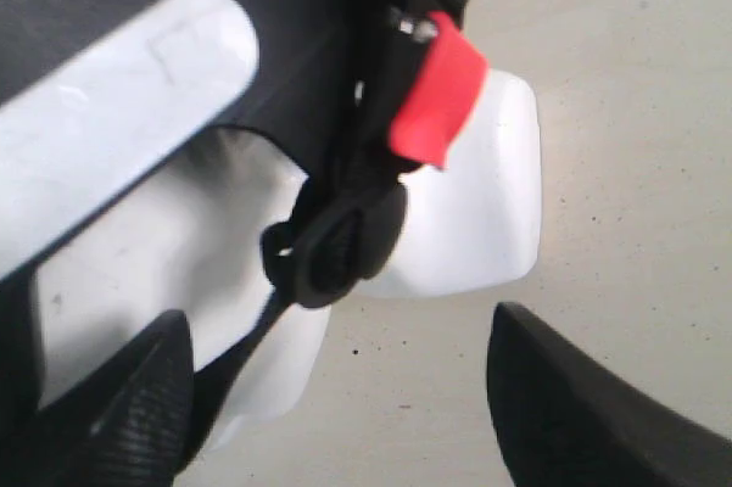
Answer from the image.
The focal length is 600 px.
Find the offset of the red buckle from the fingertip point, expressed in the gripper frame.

Right: 0.019 metres, up: 0.044 metres and forward: 0.014 metres

